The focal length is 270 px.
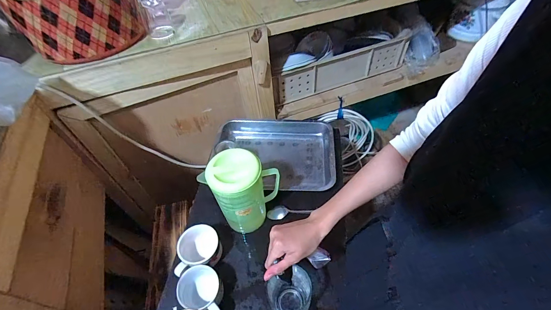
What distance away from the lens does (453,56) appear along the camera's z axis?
118.8cm

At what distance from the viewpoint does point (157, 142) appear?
860mm

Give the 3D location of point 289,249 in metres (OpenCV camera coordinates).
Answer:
(0.022, 0.147, 0.419)

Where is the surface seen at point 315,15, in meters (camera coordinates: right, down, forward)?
(0.118, -0.408, 0.787)

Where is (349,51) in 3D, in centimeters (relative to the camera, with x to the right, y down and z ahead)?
(27.8, -39.1, 101.1)

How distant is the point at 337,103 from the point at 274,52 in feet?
1.036

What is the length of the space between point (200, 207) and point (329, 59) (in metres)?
0.686

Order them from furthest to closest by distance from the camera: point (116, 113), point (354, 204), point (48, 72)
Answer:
point (116, 113) → point (48, 72) → point (354, 204)

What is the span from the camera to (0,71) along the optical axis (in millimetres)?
474

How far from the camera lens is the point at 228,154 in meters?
0.551

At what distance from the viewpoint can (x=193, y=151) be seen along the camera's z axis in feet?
3.062

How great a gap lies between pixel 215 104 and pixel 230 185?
0.442 m

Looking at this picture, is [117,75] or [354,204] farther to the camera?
[117,75]

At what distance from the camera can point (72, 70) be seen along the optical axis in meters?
0.642

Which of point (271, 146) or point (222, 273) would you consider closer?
point (222, 273)

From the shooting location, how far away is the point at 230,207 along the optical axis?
555 millimetres

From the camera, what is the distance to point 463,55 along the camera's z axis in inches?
46.96

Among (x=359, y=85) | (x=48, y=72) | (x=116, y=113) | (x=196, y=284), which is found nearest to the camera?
(x=196, y=284)

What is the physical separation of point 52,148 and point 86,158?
3.32 inches

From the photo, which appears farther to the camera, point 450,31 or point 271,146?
point 450,31

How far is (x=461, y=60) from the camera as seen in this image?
1.184 metres

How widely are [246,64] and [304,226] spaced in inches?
21.35

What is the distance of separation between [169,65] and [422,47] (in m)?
1.029
